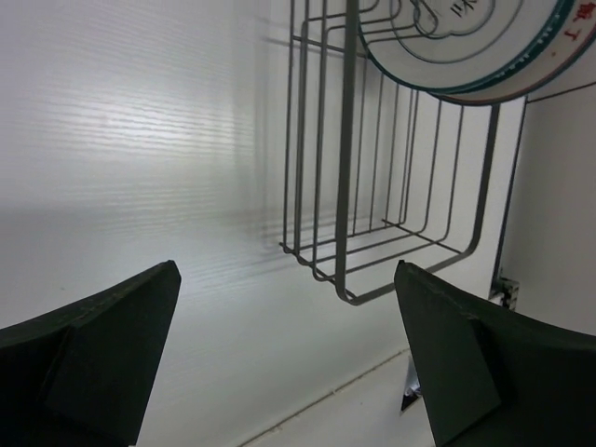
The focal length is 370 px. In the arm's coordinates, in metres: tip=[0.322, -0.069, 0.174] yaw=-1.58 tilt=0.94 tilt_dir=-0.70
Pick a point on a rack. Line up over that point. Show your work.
Rack: at (375, 171)
Going straight down, the gripper lands at: (141, 215)
Error right in the image ~ 0.287 m
Error up in the image ~ 0.021 m
Image right, in the arm's axes = (cos(yaw), sin(yaw)) = (cos(-1.58), sin(-1.58)) = (-0.009, -1.000)
Image up, in the arm's axes = (-sin(yaw), cos(yaw)) = (1.000, -0.009)
Move = error right * image right + error up * image up = 0.287 * (-0.009, -1.000) + 0.021 * (1.000, -0.009) = (0.018, -0.287) m
Target = tip + move = (0.322, -0.069) + (0.018, -0.287) = (0.340, -0.356) m
Distance to move = sqrt(0.018**2 + (-0.287)**2) = 0.288 m
Lined up to begin with (within 0.02 m)? 0.288 >= 0.02, so no
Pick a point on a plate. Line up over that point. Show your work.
Plate: at (575, 36)
Going straight down, the gripper lands at: (141, 215)
Error right in the image ~ 0.329 m
Error up in the image ~ 0.147 m
Image right, in the arm's axes = (cos(yaw), sin(yaw)) = (cos(-1.58), sin(-1.58)) = (-0.009, -1.000)
Image up, in the arm's axes = (-sin(yaw), cos(yaw)) = (1.000, -0.009)
Move = error right * image right + error up * image up = 0.329 * (-0.009, -1.000) + 0.147 * (1.000, -0.009) = (0.144, -0.330) m
Target = tip + move = (0.322, -0.069) + (0.144, -0.330) = (0.466, -0.399) m
Distance to move = sqrt(0.144**2 + (-0.330)**2) = 0.360 m
Lined up to begin with (within 0.02 m)? 0.360 >= 0.02, so no
